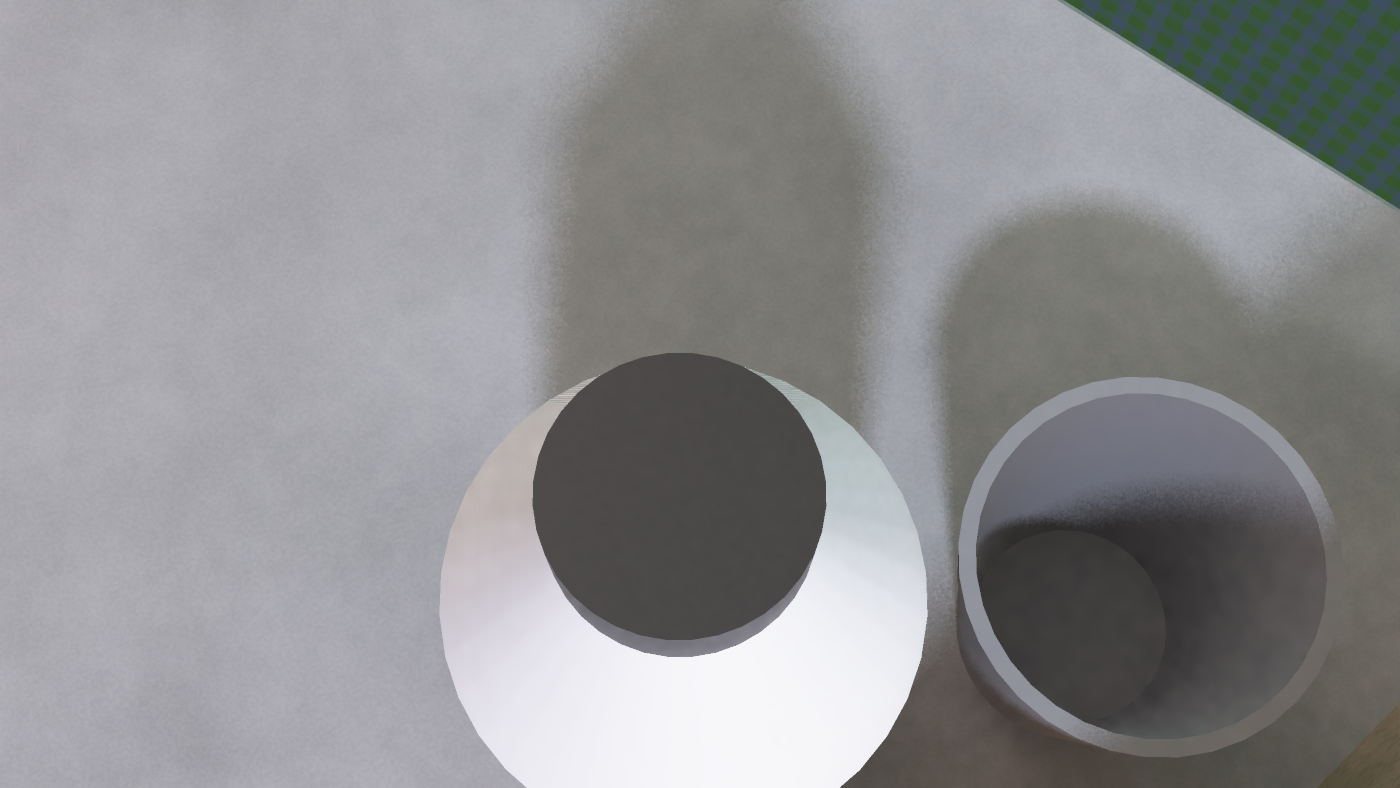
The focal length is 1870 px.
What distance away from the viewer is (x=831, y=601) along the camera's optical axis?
0.727 ft

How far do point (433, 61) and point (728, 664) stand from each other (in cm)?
25.0

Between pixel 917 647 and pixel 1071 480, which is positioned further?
pixel 1071 480

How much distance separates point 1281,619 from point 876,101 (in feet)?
0.507

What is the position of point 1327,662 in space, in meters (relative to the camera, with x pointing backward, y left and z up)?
(-0.393, -0.132, -0.056)

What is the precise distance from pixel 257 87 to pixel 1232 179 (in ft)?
0.728

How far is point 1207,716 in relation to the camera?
332 mm

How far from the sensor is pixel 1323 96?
69.8 centimetres

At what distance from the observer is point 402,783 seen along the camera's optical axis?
1.267 feet

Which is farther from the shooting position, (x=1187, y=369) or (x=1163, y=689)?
(x=1187, y=369)

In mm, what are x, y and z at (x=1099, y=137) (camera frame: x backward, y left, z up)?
(-425, -90, 58)

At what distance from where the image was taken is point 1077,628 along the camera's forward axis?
39.1cm

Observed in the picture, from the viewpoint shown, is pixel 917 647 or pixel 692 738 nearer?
pixel 692 738

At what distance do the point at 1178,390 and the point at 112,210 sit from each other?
23.7cm

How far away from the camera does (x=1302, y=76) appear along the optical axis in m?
0.695

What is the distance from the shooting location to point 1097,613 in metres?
0.392

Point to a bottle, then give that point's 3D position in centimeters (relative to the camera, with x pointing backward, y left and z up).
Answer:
(683, 568), at (-18.9, 0.2, -1.8)

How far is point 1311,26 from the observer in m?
0.666
